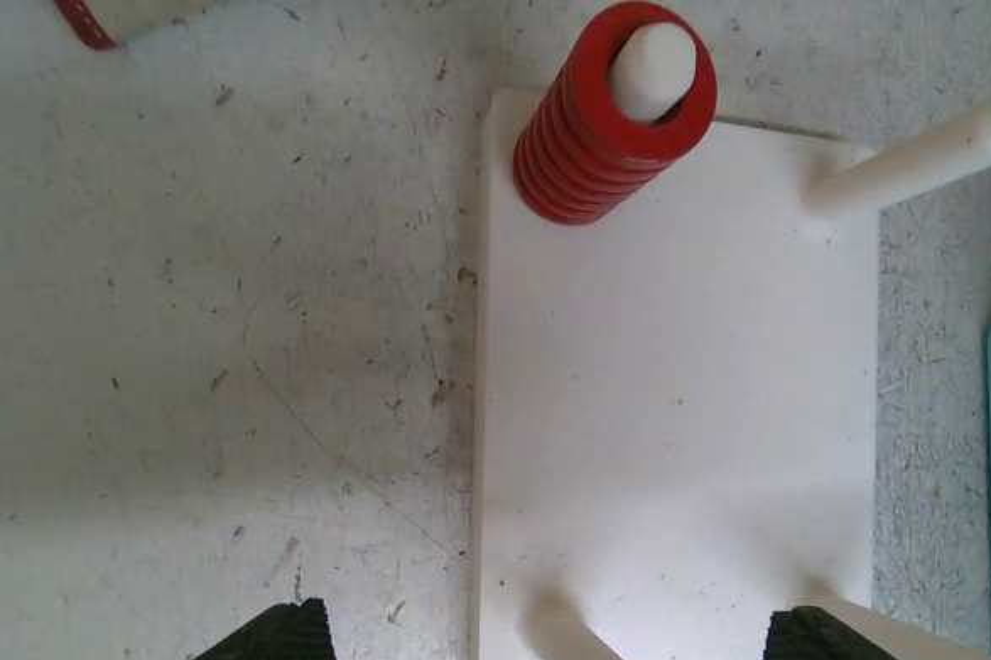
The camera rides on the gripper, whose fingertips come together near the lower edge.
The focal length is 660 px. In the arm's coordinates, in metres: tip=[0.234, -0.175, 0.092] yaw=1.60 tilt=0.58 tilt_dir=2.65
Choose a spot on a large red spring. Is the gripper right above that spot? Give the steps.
Large red spring: at (583, 156)
Spot straight below the gripper: (465, 557)
Offset right in the picture ≈ 0.015 m
Offset up in the picture ≈ 0.086 m
Picture right, in the arm's axes = (cos(yaw), sin(yaw)) = (cos(1.60), sin(1.60)) = (-0.029, 1.000)
Picture up, in the arm's axes = (-sin(yaw), cos(yaw)) = (-1.000, -0.029)
Move = offset right · picture right + offset up · picture up = 0.015 · (-0.029, 1.000) + 0.086 · (-1.000, -0.029) = (-0.086, 0.013) m
Target = tip + move = (0.234, -0.175) + (-0.086, 0.013) = (0.148, -0.162) m
Distance to move = √((-0.086)² + 0.013²) = 0.087 m
Lined up (within 0.02 m)? 0.087 ≥ 0.02, so no
